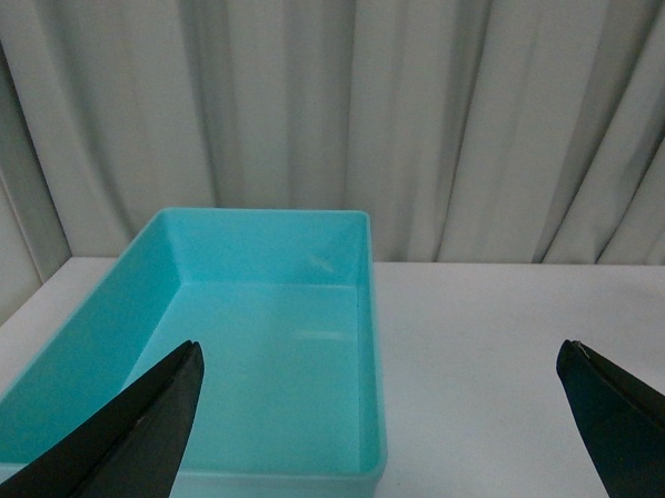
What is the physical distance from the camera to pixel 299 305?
0.52 m

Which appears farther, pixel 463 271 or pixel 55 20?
pixel 463 271

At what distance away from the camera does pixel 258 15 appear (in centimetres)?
43.0

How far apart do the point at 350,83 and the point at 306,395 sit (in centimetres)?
32.4

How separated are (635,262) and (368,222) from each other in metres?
0.40

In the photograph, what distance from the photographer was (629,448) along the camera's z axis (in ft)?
0.26

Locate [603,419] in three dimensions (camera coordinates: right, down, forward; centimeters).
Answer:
(5.3, 3.3, 8.6)

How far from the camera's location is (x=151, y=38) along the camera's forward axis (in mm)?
436

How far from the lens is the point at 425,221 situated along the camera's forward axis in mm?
571

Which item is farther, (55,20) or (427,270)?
(427,270)

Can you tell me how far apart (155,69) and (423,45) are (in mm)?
275

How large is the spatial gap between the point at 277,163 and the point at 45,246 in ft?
1.03

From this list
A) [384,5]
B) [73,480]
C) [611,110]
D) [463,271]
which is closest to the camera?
[73,480]

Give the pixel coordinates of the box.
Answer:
(113,324)

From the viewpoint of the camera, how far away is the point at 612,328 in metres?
0.50

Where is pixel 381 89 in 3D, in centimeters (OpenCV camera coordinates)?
(5.3, -17.0, 47.2)

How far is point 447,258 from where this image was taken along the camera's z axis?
1.981ft

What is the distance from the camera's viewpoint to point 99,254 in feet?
1.99
